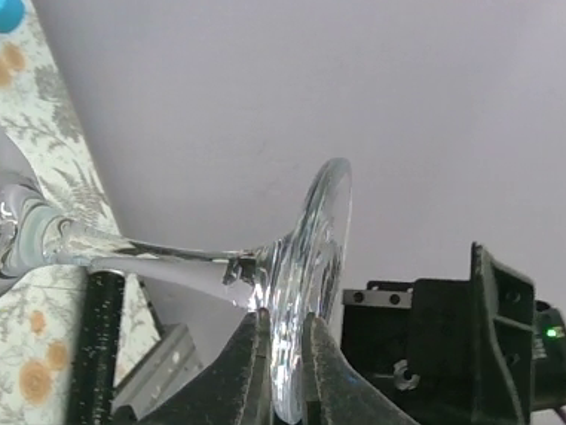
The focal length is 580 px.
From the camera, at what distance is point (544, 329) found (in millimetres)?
338

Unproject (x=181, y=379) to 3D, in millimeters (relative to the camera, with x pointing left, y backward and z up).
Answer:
(134, -764, -223)

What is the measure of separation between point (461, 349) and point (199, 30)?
523 mm

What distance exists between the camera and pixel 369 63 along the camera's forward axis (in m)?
0.650

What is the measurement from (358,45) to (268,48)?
10.3 cm

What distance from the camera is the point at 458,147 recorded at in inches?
25.78

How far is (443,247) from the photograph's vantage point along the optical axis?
69.9cm

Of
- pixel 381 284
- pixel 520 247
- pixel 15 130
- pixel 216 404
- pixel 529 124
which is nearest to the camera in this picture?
pixel 216 404

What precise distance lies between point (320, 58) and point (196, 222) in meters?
0.255

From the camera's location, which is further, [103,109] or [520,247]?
[103,109]

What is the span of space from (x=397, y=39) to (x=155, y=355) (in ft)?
1.535

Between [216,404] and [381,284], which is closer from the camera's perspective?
[216,404]

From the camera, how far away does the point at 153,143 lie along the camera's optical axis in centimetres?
73.5

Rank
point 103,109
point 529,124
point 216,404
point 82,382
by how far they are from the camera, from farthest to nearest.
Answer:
point 103,109 > point 529,124 > point 82,382 > point 216,404

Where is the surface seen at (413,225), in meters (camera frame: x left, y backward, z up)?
(-0.157, -0.697, -0.016)

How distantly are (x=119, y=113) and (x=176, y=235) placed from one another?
16.7 cm

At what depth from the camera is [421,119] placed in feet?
2.145

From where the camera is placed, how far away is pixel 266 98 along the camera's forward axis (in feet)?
2.267

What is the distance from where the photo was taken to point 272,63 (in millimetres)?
679

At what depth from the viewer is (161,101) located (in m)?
0.719

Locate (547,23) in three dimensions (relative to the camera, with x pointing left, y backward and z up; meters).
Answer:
(-0.267, -0.595, 0.191)

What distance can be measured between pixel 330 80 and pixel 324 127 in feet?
0.170

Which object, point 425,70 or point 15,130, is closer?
point 15,130
